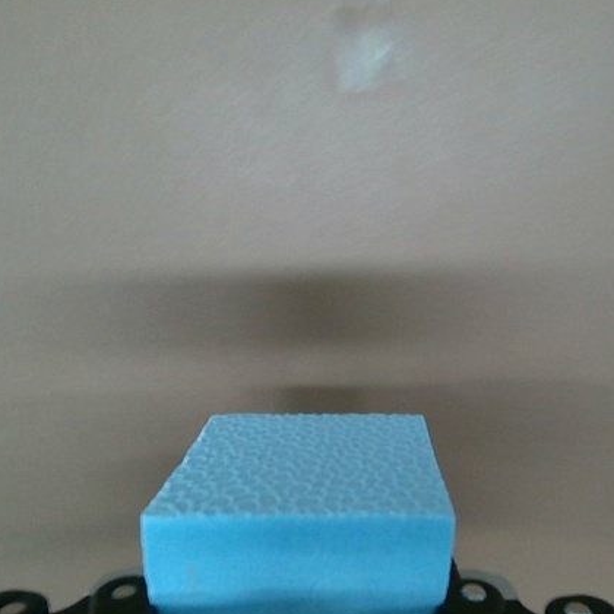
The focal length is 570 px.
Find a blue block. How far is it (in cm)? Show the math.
Location: (284, 508)
Opposite edges: (145, 511), (452, 511)
Apparent size = 452 - 145 = 307 px
Physical size ≈ 5.9 cm
Distance = focal length · physical size / apparent size = 570 · 5.9 / 307 = 11.0 cm
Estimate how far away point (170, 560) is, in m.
0.105
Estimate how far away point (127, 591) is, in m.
0.113
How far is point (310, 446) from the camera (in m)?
0.138
